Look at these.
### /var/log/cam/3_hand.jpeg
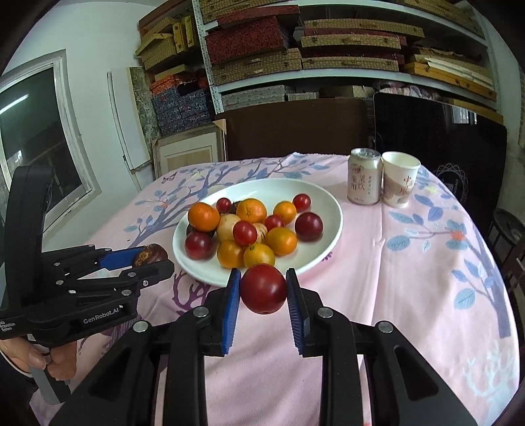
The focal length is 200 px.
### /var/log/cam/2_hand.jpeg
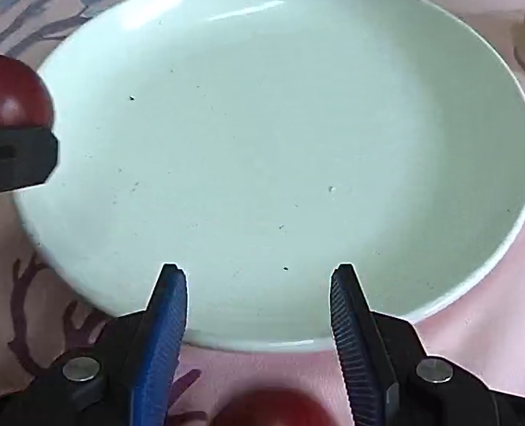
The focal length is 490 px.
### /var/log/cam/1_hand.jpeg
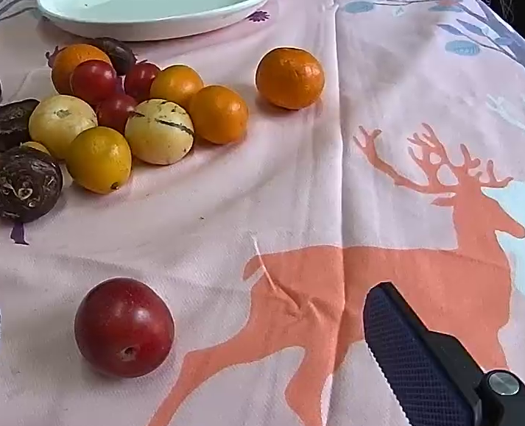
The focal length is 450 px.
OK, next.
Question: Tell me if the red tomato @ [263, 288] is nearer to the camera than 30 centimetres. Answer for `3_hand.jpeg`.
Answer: Yep.

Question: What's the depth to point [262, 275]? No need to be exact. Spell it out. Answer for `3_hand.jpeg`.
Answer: Eleven centimetres.

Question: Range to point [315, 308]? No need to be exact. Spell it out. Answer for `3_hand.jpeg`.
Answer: Eight centimetres.

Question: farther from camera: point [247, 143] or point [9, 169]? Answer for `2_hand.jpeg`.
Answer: Point [247, 143].

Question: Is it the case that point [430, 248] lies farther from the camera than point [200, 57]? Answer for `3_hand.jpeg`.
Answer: Nope.

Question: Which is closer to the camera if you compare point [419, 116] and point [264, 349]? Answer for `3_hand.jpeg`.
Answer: Point [264, 349].

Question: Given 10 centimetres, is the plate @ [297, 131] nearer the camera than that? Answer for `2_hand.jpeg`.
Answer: Nope.

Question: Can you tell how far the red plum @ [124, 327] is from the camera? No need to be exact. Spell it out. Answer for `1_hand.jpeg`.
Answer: Fifteen centimetres.

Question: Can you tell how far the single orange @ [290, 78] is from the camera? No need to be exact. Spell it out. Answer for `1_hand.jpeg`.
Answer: Twenty-eight centimetres.

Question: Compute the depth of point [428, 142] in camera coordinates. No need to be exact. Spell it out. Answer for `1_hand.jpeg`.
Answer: Twenty-eight centimetres.

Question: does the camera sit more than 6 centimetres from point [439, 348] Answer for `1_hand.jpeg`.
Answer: Yep.

